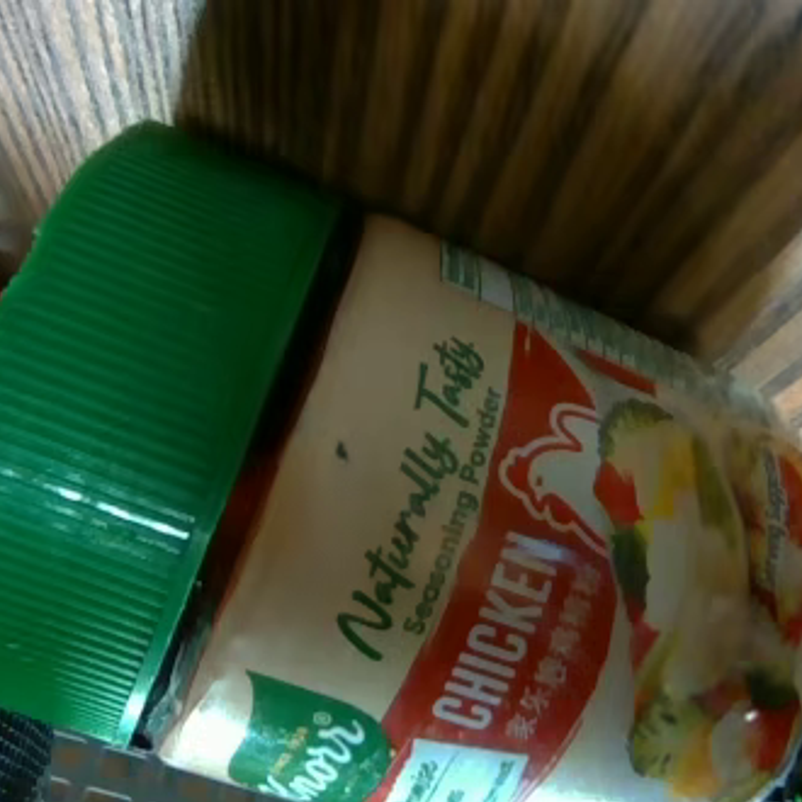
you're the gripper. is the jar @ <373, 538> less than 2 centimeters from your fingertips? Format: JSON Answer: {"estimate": false}
